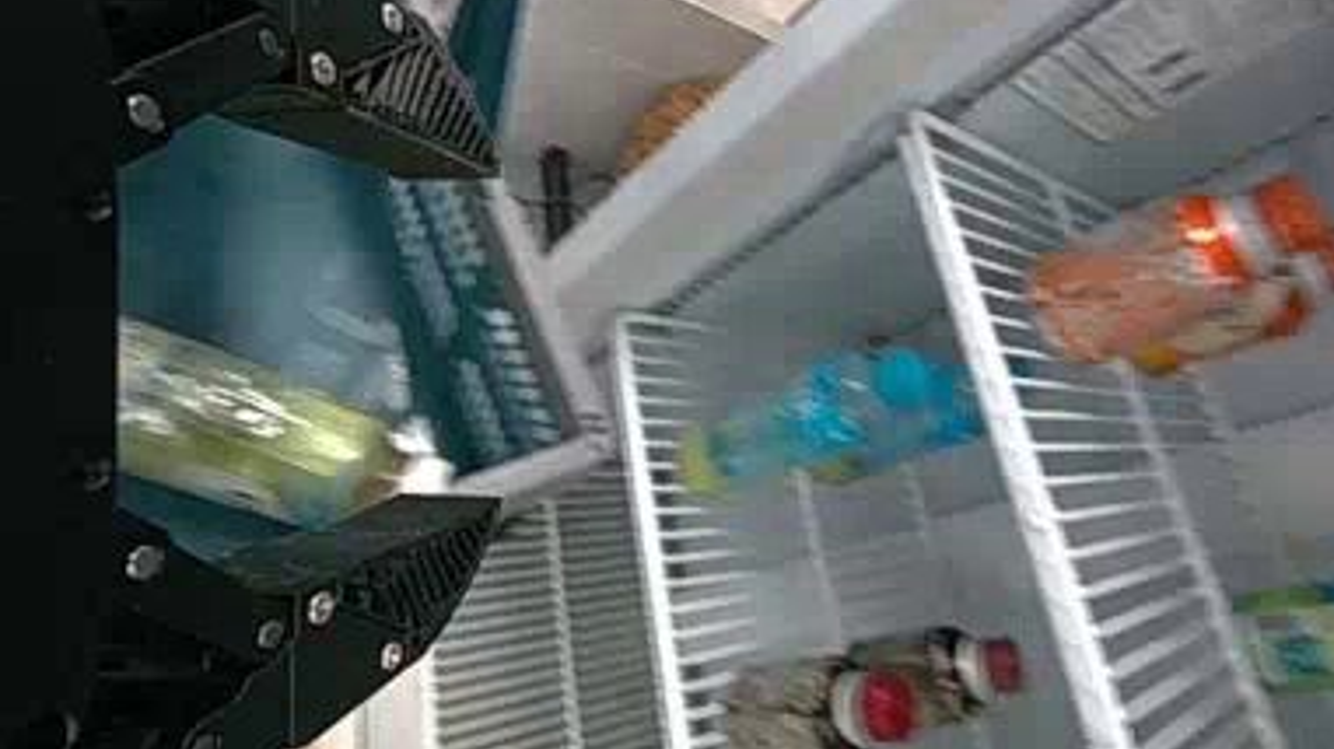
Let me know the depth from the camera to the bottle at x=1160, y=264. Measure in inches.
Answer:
14.1
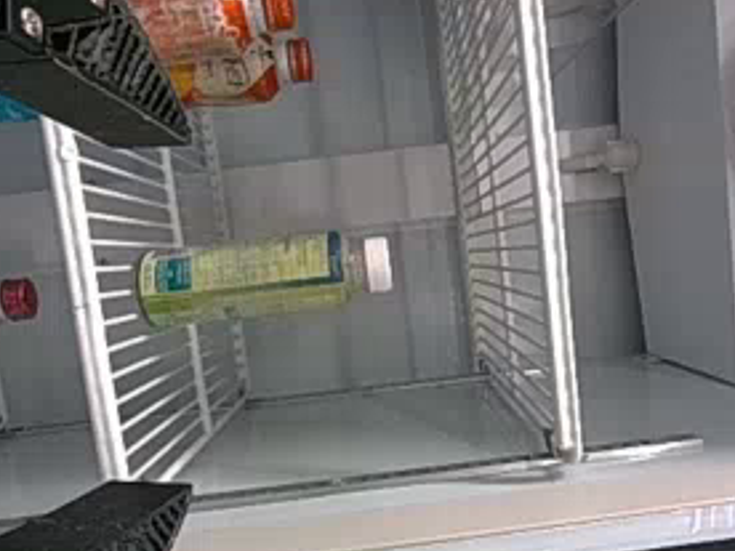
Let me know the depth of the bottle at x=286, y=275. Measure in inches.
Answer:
15.8
